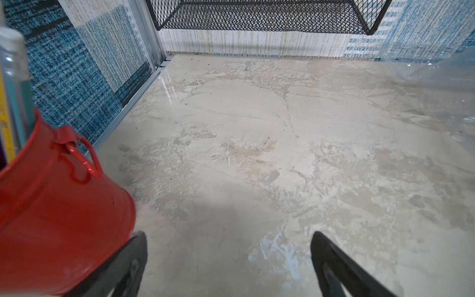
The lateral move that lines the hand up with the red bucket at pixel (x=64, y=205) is 10.5 centimeters left.
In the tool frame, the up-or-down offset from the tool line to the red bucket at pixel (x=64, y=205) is 0.8 centimeters up.
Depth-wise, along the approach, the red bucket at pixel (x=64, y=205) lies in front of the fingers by 1.5 centimeters.
